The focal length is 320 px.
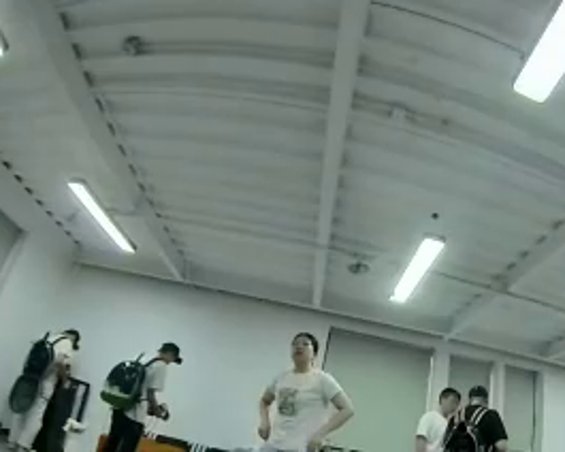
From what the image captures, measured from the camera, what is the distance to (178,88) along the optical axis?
231.1 cm

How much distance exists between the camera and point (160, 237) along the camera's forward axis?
3.80 metres

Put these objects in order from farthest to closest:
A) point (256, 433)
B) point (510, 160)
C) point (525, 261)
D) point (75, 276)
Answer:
point (75, 276), point (256, 433), point (525, 261), point (510, 160)

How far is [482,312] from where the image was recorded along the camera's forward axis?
3.07m

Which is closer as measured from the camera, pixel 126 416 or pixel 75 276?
pixel 126 416

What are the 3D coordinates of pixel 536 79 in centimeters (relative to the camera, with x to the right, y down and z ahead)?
(106.5, -76.3, 123.3)

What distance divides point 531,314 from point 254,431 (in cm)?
368.0

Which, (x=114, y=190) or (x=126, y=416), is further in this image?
(x=114, y=190)

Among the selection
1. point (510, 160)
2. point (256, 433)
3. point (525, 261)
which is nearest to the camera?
point (510, 160)

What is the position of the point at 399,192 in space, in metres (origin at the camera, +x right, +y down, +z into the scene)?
(0.885, -0.289, 2.475)

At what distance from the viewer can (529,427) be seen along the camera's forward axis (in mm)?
2984

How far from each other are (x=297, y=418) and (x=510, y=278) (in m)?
2.46

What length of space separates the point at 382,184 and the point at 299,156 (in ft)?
2.13

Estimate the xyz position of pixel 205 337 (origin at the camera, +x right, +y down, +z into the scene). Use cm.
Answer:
(-103.1, 137.7, 403.0)

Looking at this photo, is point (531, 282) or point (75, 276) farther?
point (75, 276)

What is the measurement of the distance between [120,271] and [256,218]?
2564 millimetres

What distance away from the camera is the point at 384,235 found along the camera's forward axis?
291.7 centimetres

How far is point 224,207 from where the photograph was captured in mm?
3245

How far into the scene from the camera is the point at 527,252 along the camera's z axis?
2.41 metres

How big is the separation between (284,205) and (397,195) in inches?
39.42

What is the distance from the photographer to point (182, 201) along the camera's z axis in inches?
130.95

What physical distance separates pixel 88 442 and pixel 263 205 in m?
3.54

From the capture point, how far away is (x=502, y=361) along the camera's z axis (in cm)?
354.1
